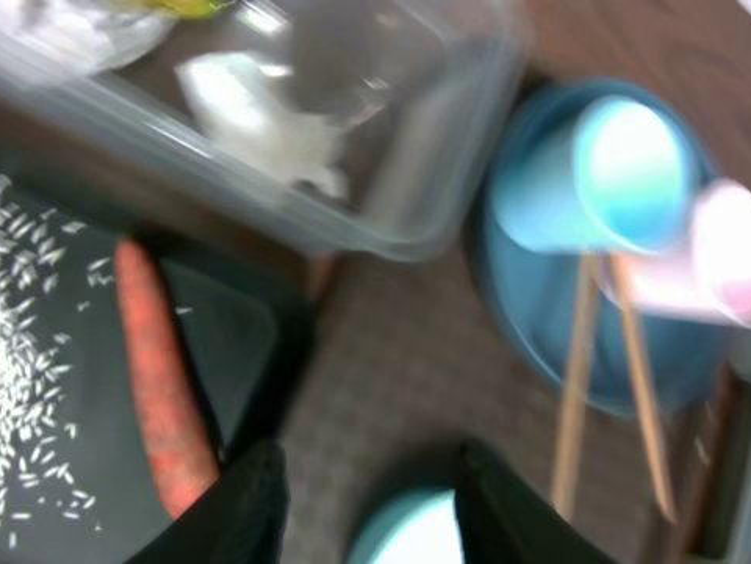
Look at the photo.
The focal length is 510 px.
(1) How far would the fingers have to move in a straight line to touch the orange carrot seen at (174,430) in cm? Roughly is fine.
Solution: About 16 cm.
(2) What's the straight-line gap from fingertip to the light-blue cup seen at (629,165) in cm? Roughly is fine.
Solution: About 25 cm.
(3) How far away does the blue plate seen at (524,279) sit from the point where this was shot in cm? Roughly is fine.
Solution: About 33 cm.
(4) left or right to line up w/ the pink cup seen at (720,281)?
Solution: Right.
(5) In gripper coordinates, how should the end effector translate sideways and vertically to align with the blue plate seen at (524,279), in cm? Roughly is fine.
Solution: Right 11 cm, down 7 cm.
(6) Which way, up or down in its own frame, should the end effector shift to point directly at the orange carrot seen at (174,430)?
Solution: Down.
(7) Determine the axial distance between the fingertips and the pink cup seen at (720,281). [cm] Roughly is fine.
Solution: About 19 cm.
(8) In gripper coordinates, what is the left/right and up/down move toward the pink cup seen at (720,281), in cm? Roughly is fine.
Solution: Right 20 cm, down 5 cm.
